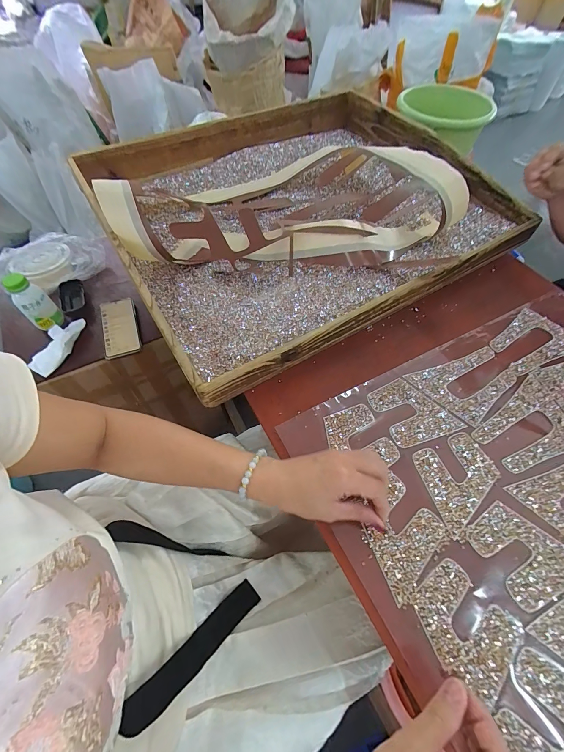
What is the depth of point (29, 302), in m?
0.652
